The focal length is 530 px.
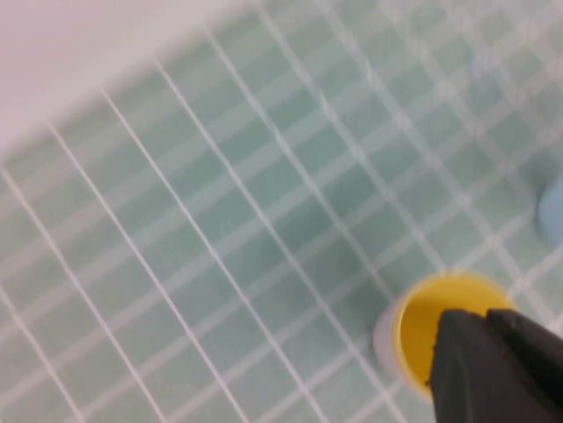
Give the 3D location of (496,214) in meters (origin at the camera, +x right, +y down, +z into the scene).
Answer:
(0.178, -0.003, 0.434)

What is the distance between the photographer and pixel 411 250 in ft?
1.407

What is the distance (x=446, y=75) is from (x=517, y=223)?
0.139 metres

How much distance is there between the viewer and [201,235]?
1.441ft

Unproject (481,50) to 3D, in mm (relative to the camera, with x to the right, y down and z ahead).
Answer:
(178, -146, 466)

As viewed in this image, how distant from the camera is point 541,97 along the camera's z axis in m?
0.457

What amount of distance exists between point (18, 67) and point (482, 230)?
14.90 inches

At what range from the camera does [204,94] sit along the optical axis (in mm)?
466

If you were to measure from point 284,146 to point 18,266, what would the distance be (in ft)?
0.778

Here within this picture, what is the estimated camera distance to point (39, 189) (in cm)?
45.0

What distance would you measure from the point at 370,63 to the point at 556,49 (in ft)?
0.535

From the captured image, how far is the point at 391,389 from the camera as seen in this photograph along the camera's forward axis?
40.4 cm

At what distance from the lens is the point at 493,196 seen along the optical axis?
437mm

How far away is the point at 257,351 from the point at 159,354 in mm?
76

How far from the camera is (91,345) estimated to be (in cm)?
41.8

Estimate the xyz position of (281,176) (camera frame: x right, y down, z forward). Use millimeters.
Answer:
(4, -35, 443)

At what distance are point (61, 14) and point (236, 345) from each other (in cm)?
27.4

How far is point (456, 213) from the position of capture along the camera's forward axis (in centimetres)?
43.4
